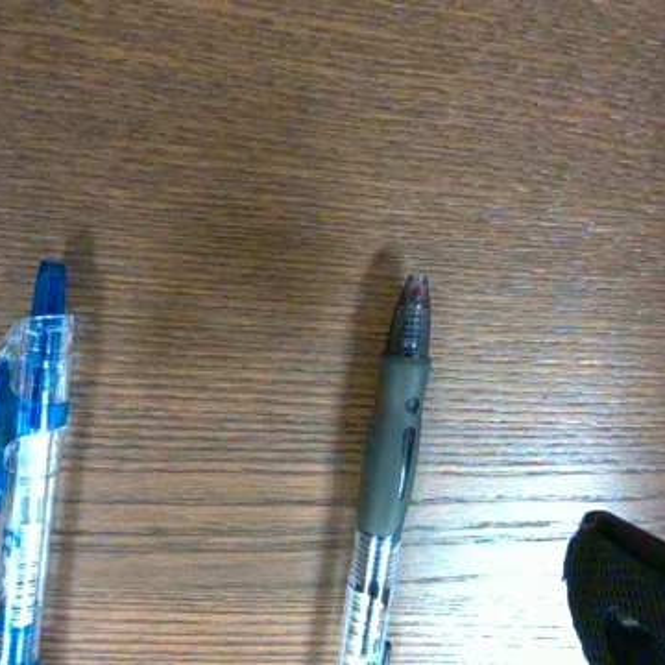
Compared with the fingertips, the blue pen located at column 34, row 362 sits off to the side by 4.9 centimetres to the left.
Compared with the fingertips, the grey pen located at column 394, row 427 sits off to the side by 2.3 centimetres to the right.
Counting only the direction the gripper points, the blue pen located at column 34, row 362 is ahead of the jaw tips by 3.1 centimetres.
The along-axis distance from the fingertips to the grey pen located at column 394, row 427 works out to 3.4 centimetres.
Seen from the hand camera, aiming at the blue pen located at column 34, row 362 calls for a shift up.
